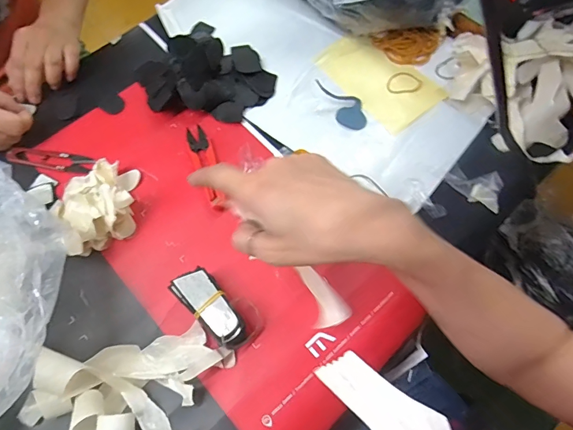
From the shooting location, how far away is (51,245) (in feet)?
1.074

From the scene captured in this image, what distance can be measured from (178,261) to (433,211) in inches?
11.27

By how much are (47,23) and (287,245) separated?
449 millimetres

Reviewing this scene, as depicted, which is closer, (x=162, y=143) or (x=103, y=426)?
(x=103, y=426)

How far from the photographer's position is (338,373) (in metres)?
0.212

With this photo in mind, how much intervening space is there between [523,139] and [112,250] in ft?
1.596

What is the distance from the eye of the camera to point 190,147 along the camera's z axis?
466 millimetres

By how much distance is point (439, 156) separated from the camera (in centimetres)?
49.4

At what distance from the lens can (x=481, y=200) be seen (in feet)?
1.532

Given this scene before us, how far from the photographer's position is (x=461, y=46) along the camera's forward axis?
0.534 m

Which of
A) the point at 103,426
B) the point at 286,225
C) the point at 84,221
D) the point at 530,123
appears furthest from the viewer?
the point at 530,123

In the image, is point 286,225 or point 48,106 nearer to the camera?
point 286,225

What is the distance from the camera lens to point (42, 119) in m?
0.471

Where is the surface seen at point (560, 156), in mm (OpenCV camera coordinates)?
(330, -70, 508)

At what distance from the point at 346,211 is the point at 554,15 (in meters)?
0.488

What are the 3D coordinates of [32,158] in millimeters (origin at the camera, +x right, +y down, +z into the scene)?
(-301, -67, 447)

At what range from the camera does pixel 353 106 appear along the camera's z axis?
508 millimetres

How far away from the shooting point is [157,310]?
0.390m

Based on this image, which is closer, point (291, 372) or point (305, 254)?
point (305, 254)

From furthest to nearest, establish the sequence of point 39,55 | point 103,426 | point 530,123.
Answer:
point 530,123 → point 39,55 → point 103,426

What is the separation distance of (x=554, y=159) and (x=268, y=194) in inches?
16.84

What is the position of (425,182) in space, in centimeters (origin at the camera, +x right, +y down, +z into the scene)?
(15.9, -3.7, 47.3)

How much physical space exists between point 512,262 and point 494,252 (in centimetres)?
5.8
